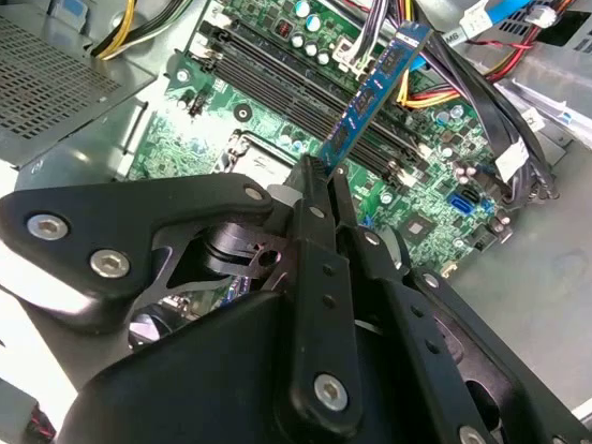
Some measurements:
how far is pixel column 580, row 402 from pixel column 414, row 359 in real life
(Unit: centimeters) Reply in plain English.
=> Somewhere around 17.6 cm.
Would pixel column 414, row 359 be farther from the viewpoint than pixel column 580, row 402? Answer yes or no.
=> no
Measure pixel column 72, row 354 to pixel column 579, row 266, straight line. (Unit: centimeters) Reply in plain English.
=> Around 26.0 cm.
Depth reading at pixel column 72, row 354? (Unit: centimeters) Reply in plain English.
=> Approximately 6.7 cm.
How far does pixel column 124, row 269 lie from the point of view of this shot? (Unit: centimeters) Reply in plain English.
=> Roughly 7.2 cm.
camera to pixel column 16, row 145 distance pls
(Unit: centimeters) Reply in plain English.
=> Roughly 15.0 cm from the viewpoint.
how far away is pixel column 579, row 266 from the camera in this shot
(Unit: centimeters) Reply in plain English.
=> About 23.9 cm.
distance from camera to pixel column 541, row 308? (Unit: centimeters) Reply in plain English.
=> Depth: 24.8 cm.
